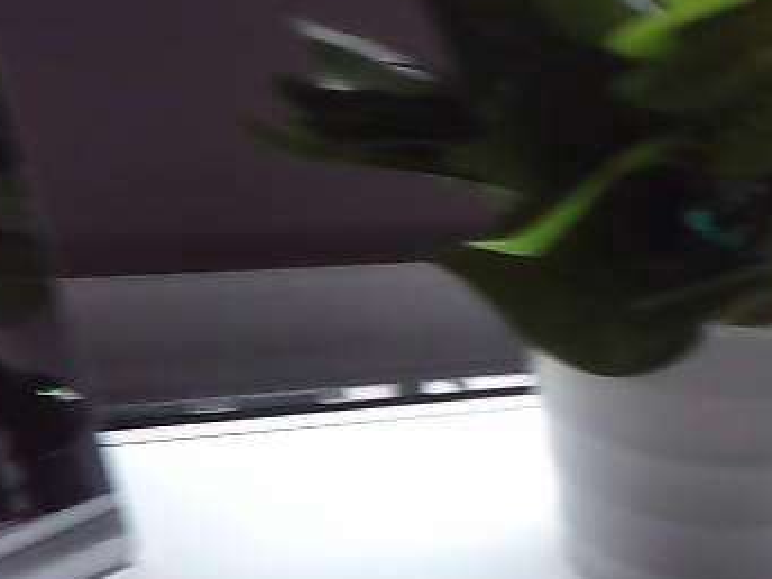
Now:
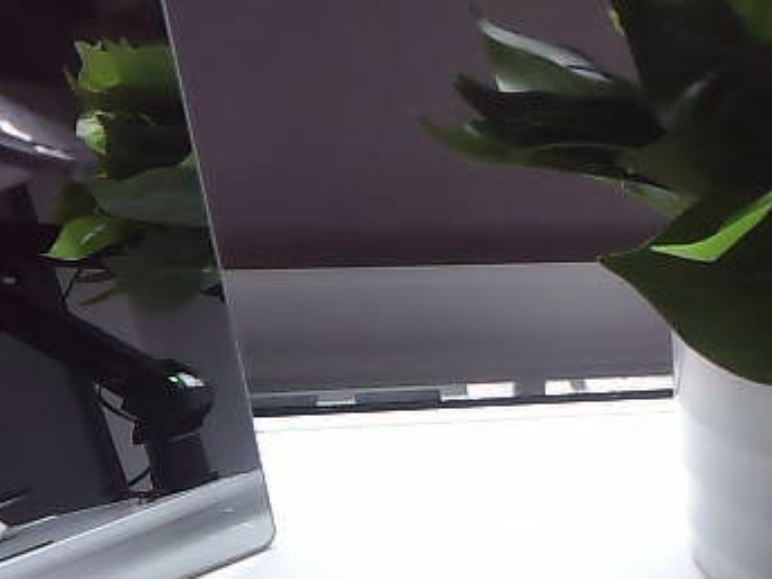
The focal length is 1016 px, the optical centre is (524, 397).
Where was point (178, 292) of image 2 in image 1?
[27, 303]
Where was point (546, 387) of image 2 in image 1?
[421, 387]
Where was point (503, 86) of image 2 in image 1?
[327, 84]
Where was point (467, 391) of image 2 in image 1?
[343, 394]
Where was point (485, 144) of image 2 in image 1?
[306, 142]
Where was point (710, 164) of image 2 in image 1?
[531, 161]
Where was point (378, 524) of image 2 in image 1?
[246, 533]
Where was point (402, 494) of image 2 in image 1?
[273, 502]
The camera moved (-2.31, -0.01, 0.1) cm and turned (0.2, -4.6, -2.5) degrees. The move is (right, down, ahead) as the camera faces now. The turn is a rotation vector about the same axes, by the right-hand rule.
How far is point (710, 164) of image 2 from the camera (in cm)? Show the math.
Same point in image 1: (531, 161)
Lens distortion: small
With the camera's turn undone = (531, 161) rotated by (-0.2, 4.6, 2.5) degrees = (623, 166)
Parallax in x = 623 - 710 = -87 px
Pixels from centre = 623 - 524 = 99 px
Depth = (focal length * move right - pixels from centre * move ahead) / parallax = (1016 * (-2.31) - 99 * 0.1) / (-87) = (-2346.96 - 9.9) / (-87) = -2356.86 / (-87) = 27.1 cm
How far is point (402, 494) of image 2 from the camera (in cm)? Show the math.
Same point in image 1: (273, 502)
Lens distortion: small
With the camera's turn undone = (273, 502) rotated by (-0.2, 4.6, 2.5) degrees = (354, 495)
Parallax in x = 354 - 402 = -48 px
Pixels from centre = 354 - 524 = -170 px
Depth = (focal length * move right - pixels from centre * move ahead) / parallax = (1016 * (-2.31) - (-170) * 0.1) / (-48) = (-2346.96 - (-17)) / (-48) = -2329.96 / (-48) = 48.5 cm
